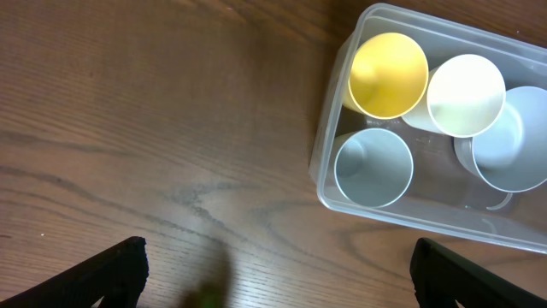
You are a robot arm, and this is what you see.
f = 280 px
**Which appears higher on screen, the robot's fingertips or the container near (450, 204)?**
the container near (450, 204)

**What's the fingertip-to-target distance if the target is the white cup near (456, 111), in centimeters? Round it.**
27

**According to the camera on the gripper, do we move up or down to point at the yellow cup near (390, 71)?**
up

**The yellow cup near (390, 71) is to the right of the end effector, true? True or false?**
true

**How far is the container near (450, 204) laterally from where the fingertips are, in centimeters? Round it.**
23 right

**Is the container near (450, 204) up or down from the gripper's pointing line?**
down

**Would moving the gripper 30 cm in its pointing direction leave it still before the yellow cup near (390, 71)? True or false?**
false

